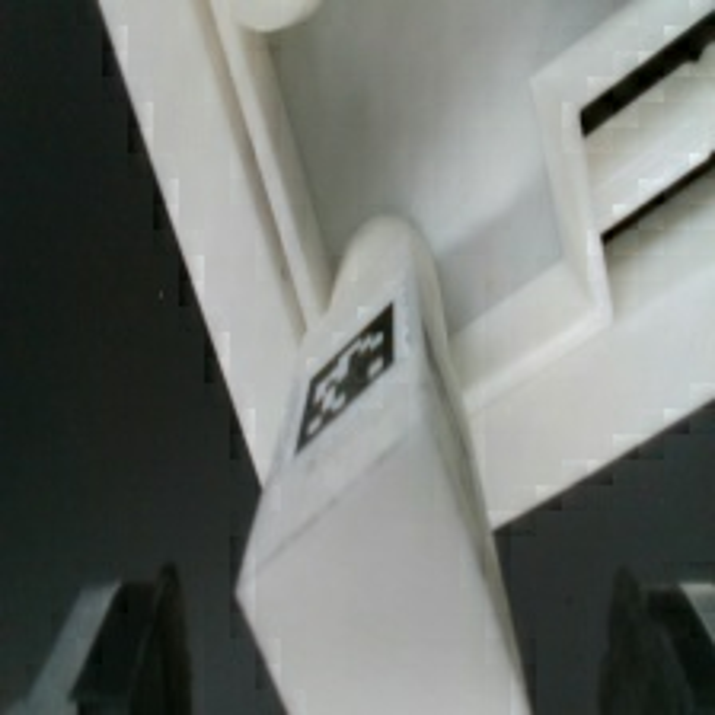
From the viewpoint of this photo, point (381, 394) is 7.9 cm away.
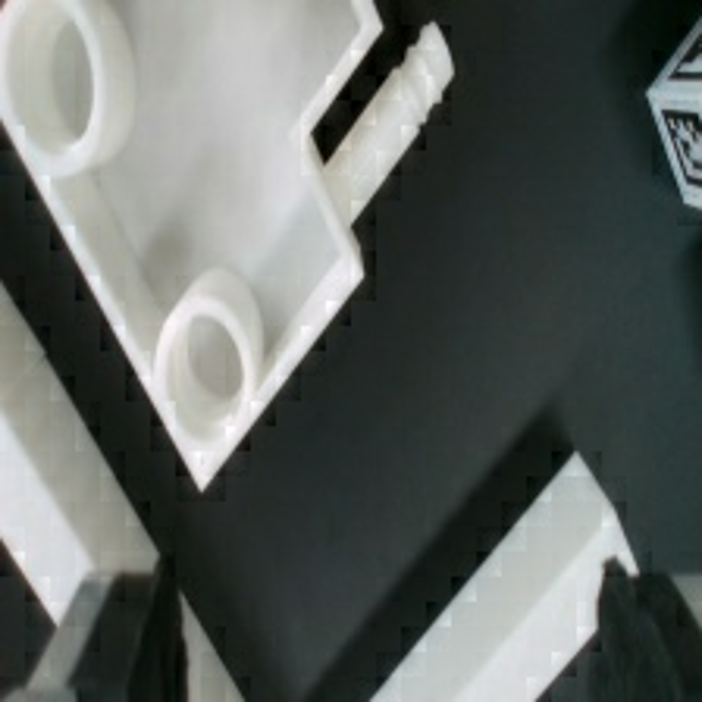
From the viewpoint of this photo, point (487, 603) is 20.2 cm away.
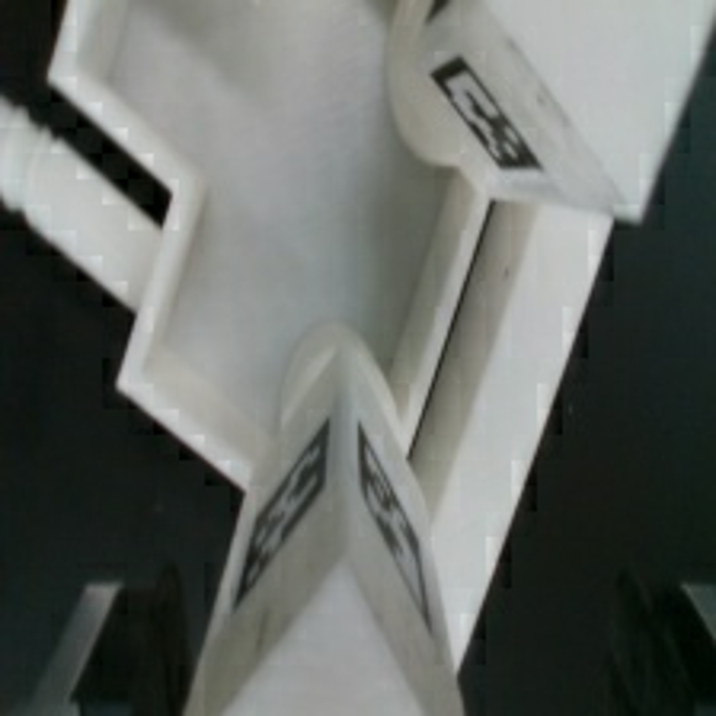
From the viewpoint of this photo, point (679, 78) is 7.4 cm away.
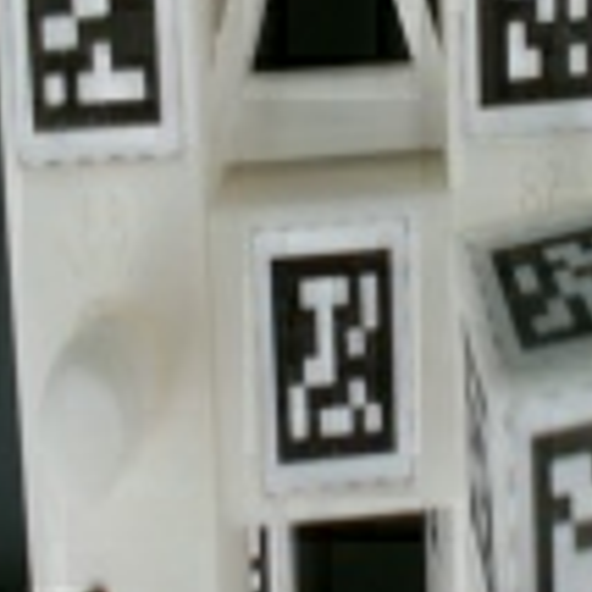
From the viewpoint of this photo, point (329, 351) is 14.6 cm away.
